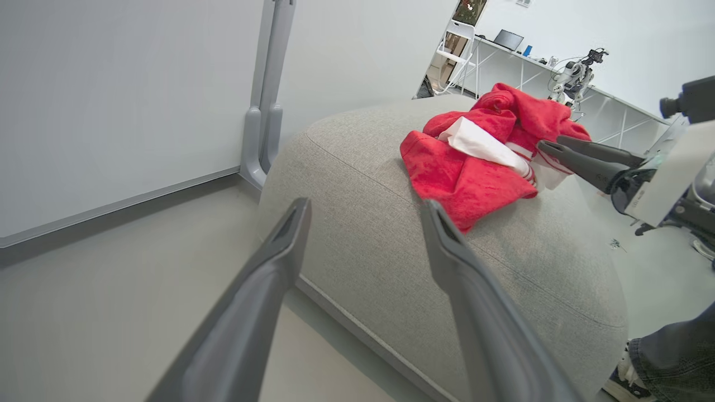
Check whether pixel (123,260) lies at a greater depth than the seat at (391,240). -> Yes.
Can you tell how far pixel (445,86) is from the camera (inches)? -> 148.6 in.
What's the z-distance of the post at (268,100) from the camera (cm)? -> 65.8 cm.
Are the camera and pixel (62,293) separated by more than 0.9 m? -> No.
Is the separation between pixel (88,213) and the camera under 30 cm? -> No.
